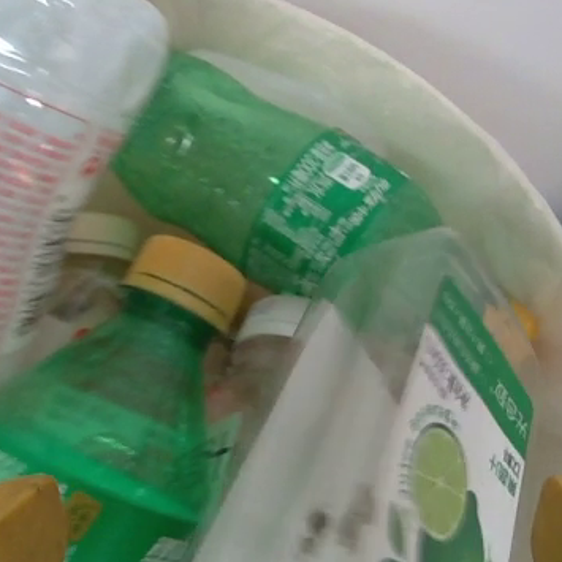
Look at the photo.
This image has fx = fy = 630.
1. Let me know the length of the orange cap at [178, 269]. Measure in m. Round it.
I'd say 0.03 m.
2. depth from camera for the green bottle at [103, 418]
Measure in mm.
It's roughly 139 mm from the lens.
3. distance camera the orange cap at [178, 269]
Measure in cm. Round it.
16 cm.
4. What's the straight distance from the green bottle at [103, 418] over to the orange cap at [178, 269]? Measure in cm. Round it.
About 4 cm.
